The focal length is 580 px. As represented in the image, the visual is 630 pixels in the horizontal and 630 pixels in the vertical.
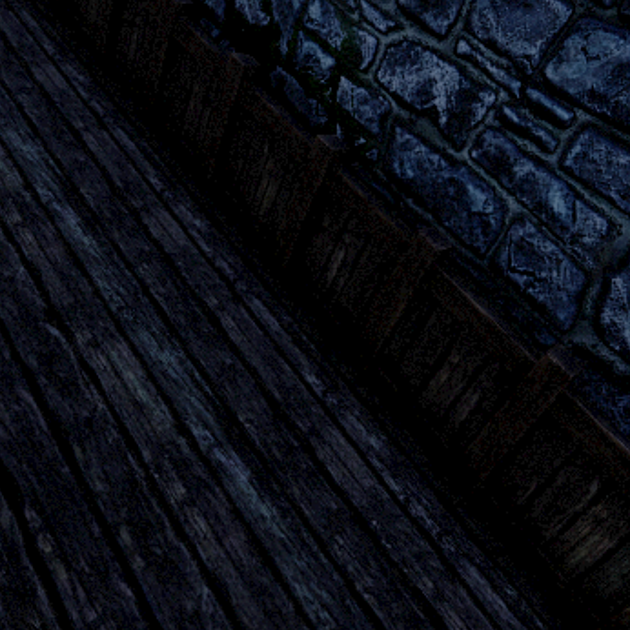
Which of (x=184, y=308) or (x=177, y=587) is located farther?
(x=184, y=308)

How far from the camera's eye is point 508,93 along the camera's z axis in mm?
2867

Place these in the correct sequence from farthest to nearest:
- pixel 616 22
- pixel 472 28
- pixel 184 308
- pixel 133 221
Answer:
pixel 133 221, pixel 184 308, pixel 472 28, pixel 616 22

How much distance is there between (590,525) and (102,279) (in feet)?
9.76

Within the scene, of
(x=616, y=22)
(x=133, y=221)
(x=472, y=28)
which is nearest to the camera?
(x=616, y=22)

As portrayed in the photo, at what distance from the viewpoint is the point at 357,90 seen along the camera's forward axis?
3.64 meters

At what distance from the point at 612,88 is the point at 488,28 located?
30.3 inches

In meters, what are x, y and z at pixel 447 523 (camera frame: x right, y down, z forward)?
(0.73, 1.09, 3.22)

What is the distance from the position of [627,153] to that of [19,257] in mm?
3311

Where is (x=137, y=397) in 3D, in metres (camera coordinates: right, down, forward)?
(-0.86, 0.38, 3.17)

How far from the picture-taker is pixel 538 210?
9.61 ft

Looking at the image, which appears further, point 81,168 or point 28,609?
point 81,168

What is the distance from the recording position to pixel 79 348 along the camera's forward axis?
3271 mm

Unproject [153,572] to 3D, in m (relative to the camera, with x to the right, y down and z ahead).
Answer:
(-0.62, 1.01, 2.65)

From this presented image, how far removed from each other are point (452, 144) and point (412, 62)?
57cm

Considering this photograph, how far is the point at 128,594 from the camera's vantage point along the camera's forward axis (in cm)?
257

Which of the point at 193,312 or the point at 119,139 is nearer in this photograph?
the point at 193,312

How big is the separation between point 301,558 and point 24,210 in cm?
263

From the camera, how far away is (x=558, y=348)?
2766 millimetres

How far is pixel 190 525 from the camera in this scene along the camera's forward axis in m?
2.82

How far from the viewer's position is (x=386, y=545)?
303 cm

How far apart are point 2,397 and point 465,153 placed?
8.51ft

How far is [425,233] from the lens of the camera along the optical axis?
10.2 ft
